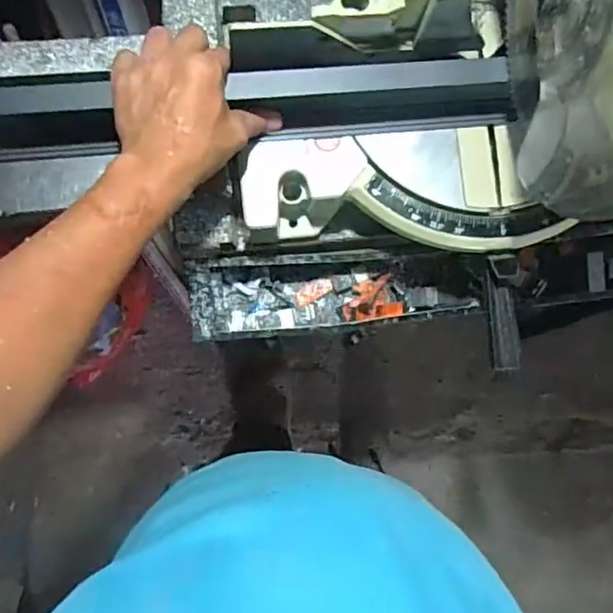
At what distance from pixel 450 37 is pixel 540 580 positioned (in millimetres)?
1325

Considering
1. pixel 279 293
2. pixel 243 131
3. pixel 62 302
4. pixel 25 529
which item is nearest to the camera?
pixel 62 302

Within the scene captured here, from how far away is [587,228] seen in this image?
58.8 centimetres

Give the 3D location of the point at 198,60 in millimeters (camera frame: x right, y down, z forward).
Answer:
(-77, -176, 412)

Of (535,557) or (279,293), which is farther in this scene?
(535,557)

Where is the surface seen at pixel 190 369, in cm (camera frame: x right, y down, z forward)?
(-27.1, 14.7, 136.2)

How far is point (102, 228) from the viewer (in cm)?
36.7

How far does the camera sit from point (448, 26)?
44.7 centimetres

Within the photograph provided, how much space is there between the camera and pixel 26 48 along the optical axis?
0.49m

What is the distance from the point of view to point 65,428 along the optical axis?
132.7cm

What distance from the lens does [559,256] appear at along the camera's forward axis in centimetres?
59.6

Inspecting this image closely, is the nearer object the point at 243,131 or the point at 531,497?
the point at 243,131

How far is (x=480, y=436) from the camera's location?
136.8 cm

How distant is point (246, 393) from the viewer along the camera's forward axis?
53.67 inches

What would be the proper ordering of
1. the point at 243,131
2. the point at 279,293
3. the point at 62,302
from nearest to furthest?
the point at 62,302, the point at 243,131, the point at 279,293

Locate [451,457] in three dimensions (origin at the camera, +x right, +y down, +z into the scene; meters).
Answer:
(0.345, 0.359, 1.369)

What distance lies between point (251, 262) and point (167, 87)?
0.636 feet

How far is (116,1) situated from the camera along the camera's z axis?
664 mm

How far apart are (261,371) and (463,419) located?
19.49 inches

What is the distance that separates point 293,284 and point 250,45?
24.3cm

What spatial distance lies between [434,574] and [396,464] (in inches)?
42.17

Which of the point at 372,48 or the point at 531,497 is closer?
the point at 372,48

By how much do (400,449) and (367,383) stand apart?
0.18 m
